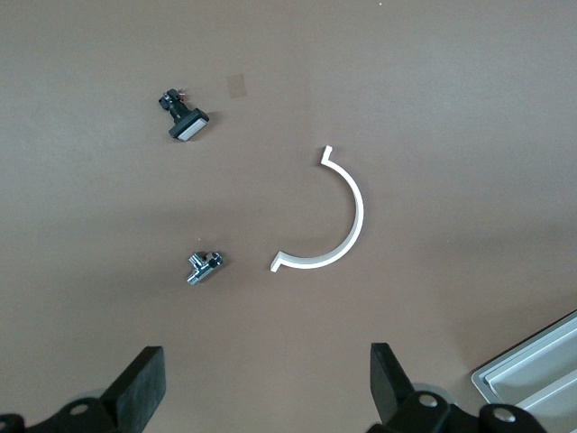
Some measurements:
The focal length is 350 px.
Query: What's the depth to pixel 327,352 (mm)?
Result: The depth of pixel 327,352 is 549 millimeters.
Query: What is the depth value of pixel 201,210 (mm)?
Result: The distance between the lens and pixel 201,210 is 507 millimeters.
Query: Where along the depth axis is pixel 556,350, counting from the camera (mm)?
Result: The photo places pixel 556,350 at a depth of 514 millimeters.
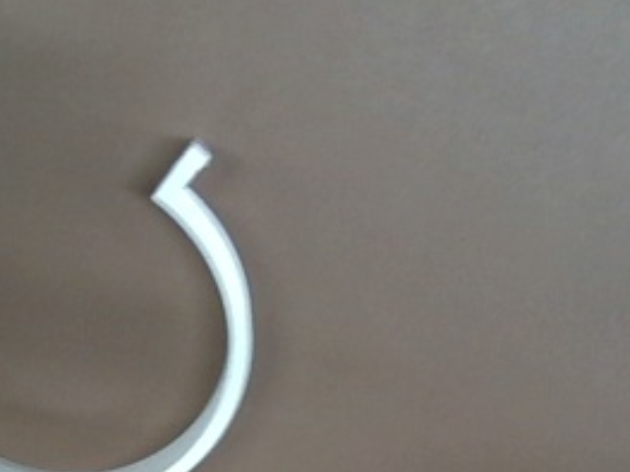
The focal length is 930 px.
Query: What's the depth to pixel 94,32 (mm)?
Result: The depth of pixel 94,32 is 362 millimeters.
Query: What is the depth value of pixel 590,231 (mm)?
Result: The distance between the lens and pixel 590,231 is 400 millimeters.
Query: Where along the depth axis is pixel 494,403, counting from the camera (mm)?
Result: The photo places pixel 494,403 at a depth of 413 millimeters.
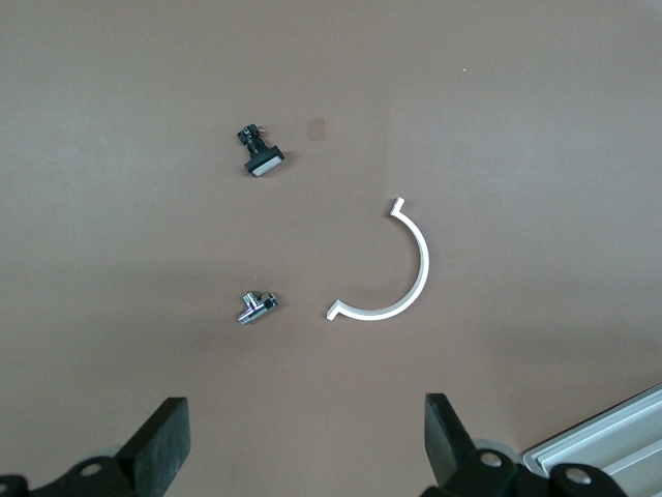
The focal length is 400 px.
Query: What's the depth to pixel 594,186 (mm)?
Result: The depth of pixel 594,186 is 551 millimeters.
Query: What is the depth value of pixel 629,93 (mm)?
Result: The distance between the lens and pixel 629,93 is 537 millimeters.
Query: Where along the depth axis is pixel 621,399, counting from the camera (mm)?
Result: The photo places pixel 621,399 at a depth of 585 millimeters.
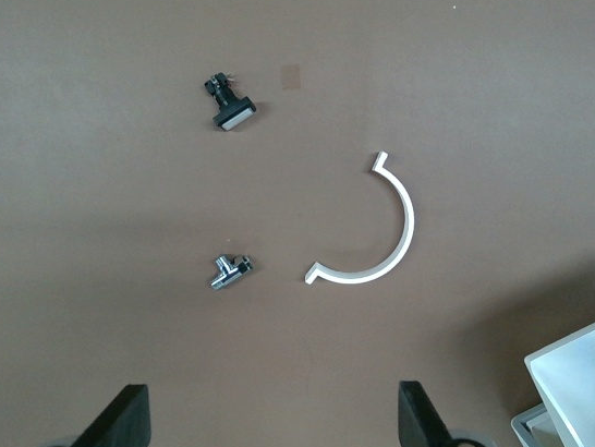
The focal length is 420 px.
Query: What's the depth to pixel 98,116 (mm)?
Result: The depth of pixel 98,116 is 543 millimeters.
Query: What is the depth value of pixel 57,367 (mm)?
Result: The distance between the lens and pixel 57,367 is 601 millimeters.
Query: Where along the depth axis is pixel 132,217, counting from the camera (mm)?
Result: The photo places pixel 132,217 at a depth of 563 millimeters.
